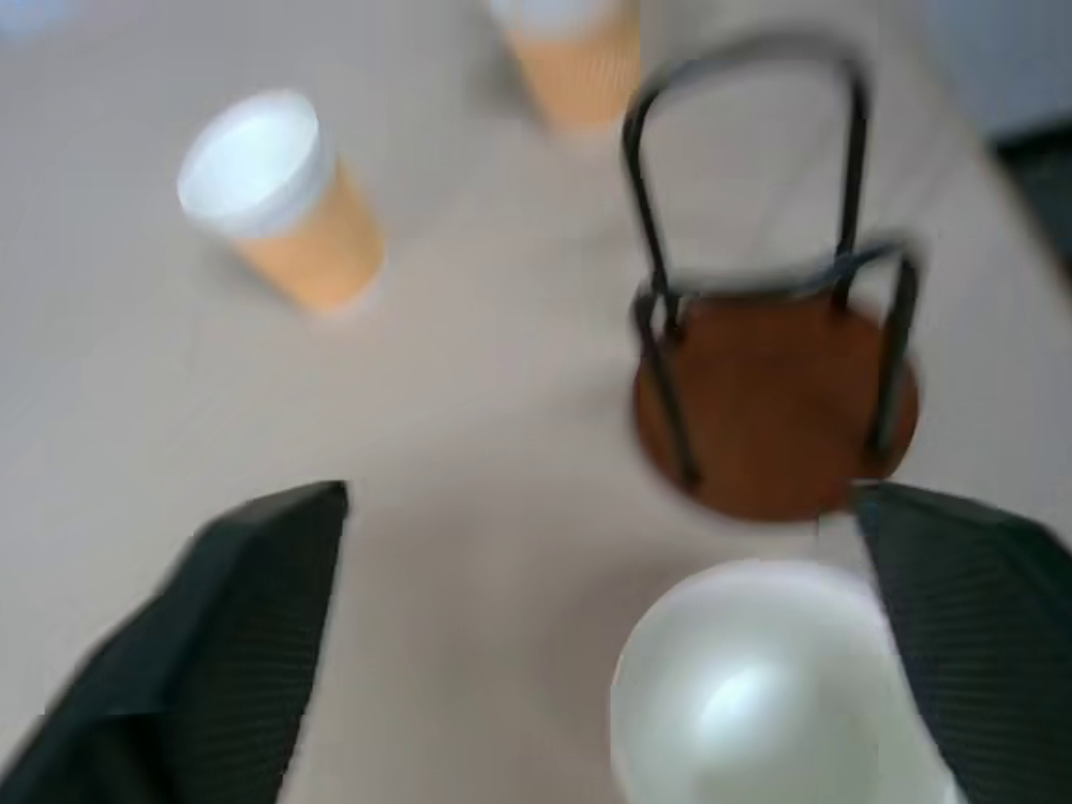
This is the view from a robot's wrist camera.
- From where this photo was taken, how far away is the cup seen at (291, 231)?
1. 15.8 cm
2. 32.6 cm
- 2.
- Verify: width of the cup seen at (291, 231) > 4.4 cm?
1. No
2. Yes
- 2.
